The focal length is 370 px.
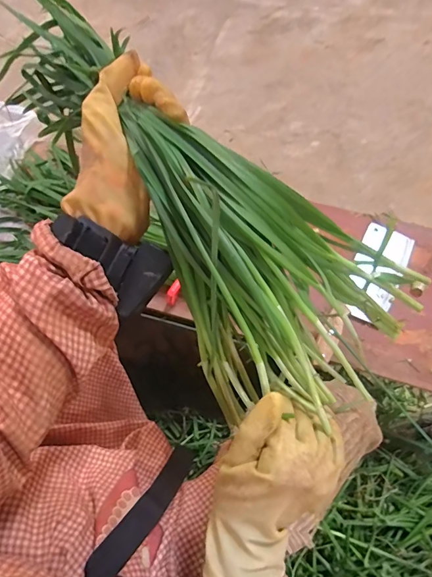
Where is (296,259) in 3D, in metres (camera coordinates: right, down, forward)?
(0.065, -0.020, 0.310)

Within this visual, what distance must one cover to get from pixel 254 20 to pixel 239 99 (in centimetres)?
46.7

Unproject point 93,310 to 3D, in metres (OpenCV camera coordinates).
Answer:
(-0.099, 0.020, 0.298)

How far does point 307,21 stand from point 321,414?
1.793 m

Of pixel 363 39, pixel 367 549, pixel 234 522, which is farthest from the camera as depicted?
pixel 363 39

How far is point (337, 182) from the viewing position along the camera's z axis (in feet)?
3.907

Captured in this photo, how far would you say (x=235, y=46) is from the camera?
5.200 ft

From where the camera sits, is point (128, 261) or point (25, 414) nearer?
point (25, 414)

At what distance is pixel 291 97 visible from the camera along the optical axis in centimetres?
143.9

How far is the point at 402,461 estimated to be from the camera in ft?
2.099

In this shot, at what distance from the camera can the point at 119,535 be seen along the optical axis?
1.114 feet

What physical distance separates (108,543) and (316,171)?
1.155 meters

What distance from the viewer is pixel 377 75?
1.482m

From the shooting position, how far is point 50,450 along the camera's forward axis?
1.293ft

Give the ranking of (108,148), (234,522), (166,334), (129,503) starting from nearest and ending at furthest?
(234,522), (108,148), (129,503), (166,334)

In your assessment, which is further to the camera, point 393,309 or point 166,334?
point 166,334

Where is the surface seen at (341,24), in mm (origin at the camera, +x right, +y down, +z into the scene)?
(489, -1007, 1645)

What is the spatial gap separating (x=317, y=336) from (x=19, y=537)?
0.457m

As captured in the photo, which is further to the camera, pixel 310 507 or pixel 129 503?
pixel 129 503

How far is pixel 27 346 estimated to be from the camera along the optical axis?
0.279m

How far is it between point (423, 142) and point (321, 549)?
1237 mm

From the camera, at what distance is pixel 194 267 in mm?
312

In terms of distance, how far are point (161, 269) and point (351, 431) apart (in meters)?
0.298
